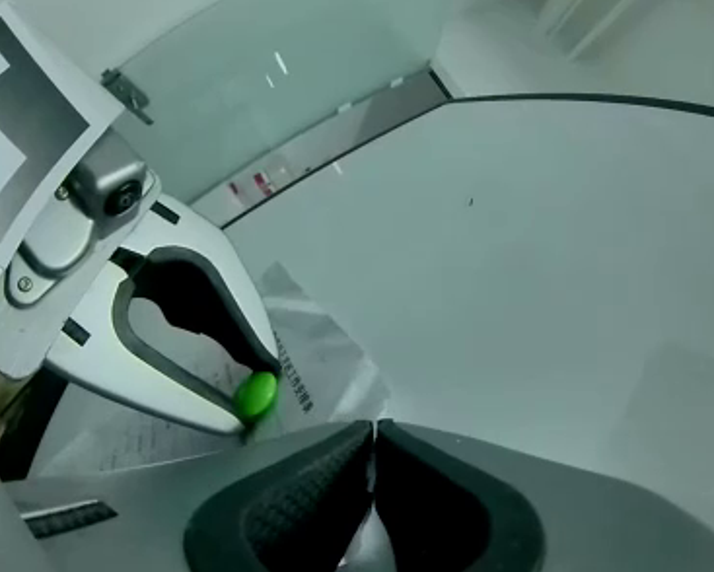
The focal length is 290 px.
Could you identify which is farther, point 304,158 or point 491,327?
point 304,158

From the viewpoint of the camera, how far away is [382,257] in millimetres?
211

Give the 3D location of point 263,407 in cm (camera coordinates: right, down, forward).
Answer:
(-5.0, 6.4, 14.8)

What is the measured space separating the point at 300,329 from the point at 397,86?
1817mm

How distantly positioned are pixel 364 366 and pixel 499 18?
2.533 metres

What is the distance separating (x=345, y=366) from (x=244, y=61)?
117.3 cm

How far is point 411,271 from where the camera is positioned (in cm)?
18.4

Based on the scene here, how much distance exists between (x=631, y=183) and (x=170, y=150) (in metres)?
1.410

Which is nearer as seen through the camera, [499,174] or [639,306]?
[639,306]

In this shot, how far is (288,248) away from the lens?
309 mm

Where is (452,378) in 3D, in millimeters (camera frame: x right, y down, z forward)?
(40, 39, 117)

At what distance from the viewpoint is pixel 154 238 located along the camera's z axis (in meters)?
0.123

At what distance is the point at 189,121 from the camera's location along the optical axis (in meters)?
0.976

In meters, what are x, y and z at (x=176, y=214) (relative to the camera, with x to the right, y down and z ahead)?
(-0.092, -0.035, 0.135)

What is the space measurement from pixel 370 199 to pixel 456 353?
22.4 centimetres

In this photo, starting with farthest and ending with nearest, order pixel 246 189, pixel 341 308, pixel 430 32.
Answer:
pixel 246 189 → pixel 430 32 → pixel 341 308

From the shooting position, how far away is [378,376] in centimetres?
14.1

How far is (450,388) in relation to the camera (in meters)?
0.114

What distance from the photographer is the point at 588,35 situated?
1.299 m

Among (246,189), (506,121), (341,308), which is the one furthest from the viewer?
(246,189)

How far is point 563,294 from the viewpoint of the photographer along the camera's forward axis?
0.117m

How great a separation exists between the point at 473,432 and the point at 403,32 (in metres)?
1.601
